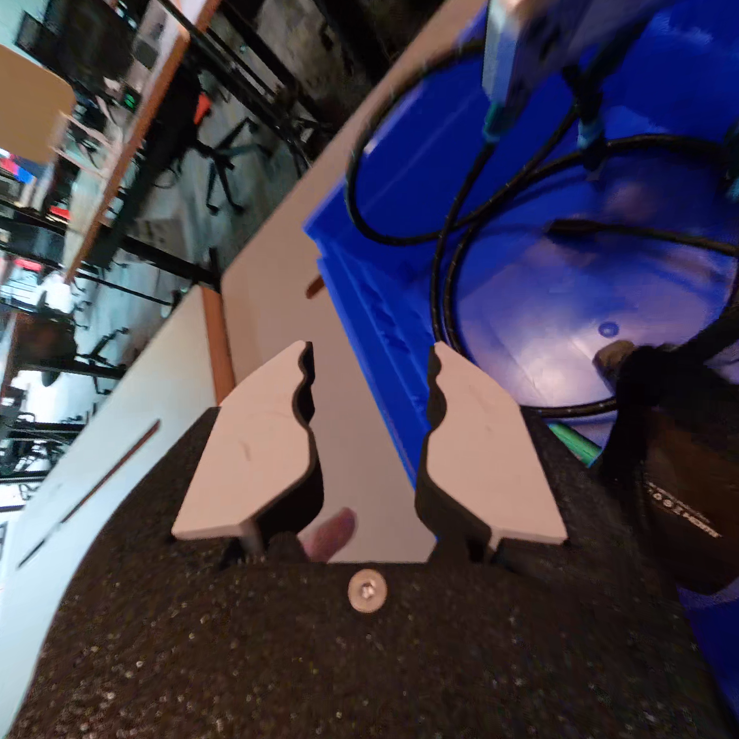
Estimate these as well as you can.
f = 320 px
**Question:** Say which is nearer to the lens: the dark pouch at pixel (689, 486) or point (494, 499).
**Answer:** point (494, 499)

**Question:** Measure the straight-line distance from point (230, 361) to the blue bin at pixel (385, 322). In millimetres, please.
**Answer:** 316

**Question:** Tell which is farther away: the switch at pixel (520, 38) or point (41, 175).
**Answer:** point (41, 175)

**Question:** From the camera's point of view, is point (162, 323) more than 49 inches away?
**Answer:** yes

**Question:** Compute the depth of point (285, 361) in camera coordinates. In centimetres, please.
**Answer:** 11.1

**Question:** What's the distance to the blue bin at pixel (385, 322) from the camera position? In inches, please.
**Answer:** 8.3

